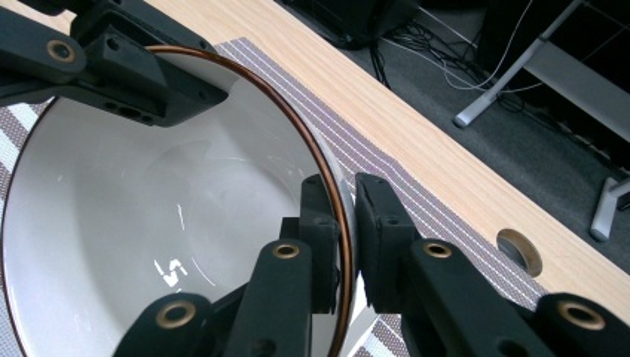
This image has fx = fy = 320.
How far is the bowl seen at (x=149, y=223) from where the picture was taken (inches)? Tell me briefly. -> The bowl seen at (x=149, y=223) sits 5.2in from the camera.
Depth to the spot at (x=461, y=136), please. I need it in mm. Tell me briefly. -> The spot at (x=461, y=136) has a depth from the camera of 1530mm.
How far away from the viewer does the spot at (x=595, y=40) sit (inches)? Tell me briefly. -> Along the camera's viewing axis, the spot at (x=595, y=40) is 55.5in out.
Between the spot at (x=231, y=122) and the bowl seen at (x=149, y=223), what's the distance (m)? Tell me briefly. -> Measured in 3D, the distance from the spot at (x=231, y=122) to the bowl seen at (x=149, y=223) is 0.058m.
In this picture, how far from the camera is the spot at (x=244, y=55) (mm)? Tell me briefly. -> The spot at (x=244, y=55) has a depth from the camera of 356mm.
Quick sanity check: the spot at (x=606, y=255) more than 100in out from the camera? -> Nope
